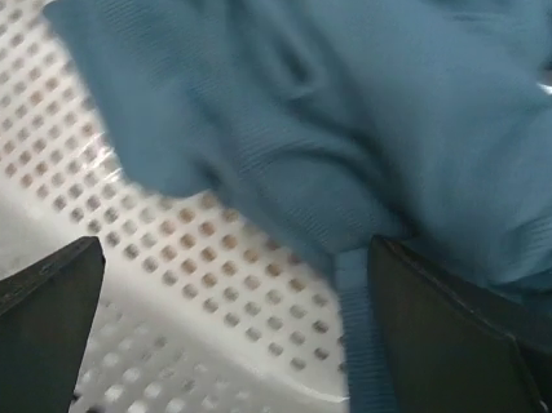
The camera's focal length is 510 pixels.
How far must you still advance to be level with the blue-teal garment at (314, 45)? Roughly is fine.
Estimated 3 centimetres.
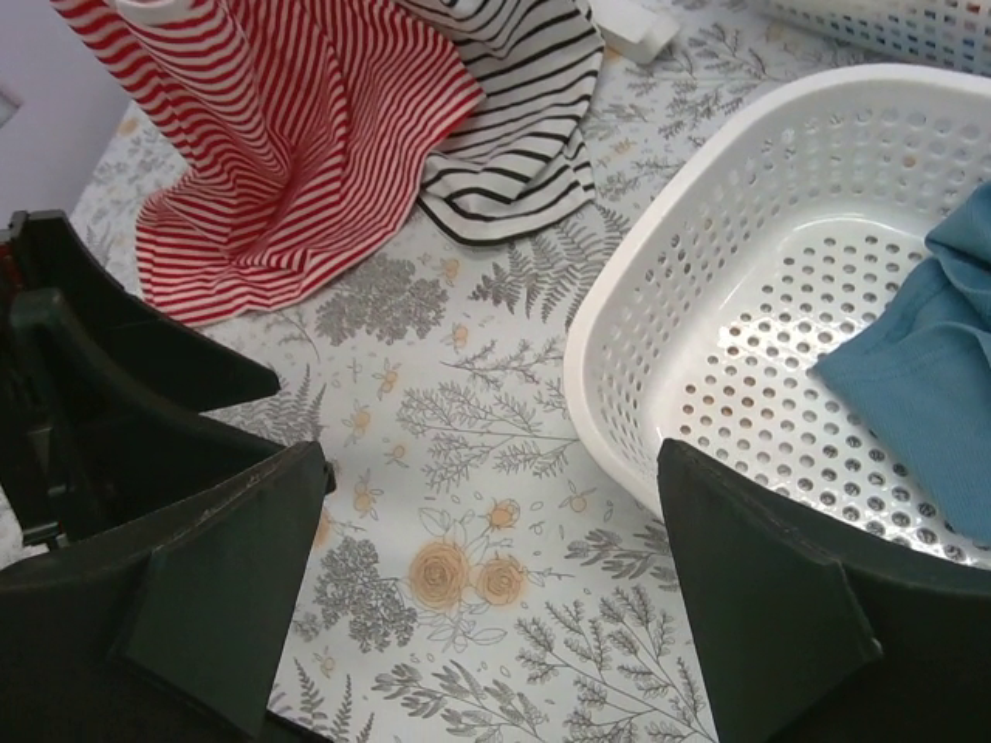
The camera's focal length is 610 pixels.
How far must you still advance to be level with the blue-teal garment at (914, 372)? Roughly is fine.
Estimated 11 centimetres.
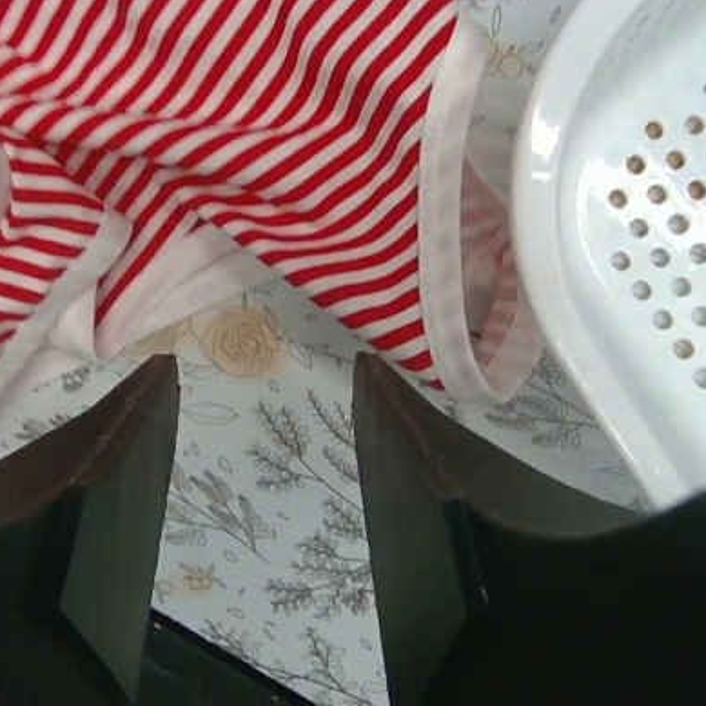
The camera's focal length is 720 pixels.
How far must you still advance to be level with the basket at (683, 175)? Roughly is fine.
Estimated 9 centimetres.
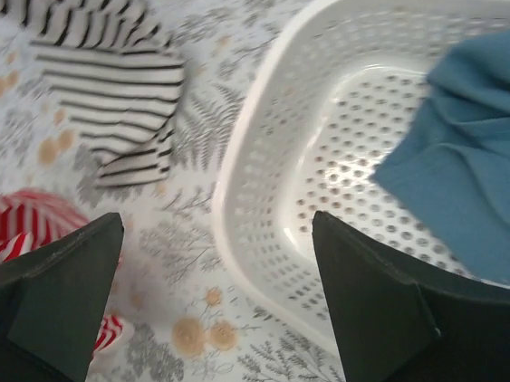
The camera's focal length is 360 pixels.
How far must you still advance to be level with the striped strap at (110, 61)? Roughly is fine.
Estimated 31 centimetres.
